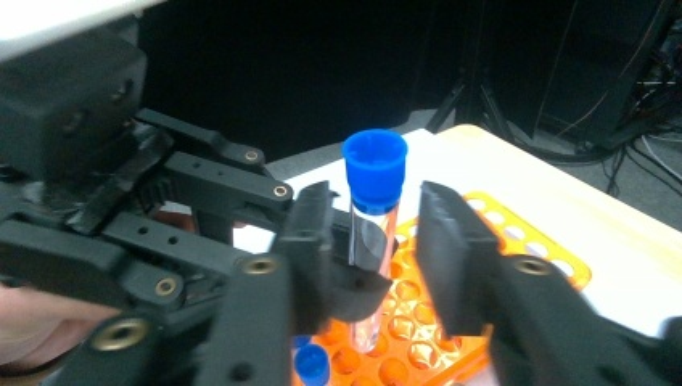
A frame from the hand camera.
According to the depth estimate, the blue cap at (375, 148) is 9 cm from the camera.
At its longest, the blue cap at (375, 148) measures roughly 2 cm.
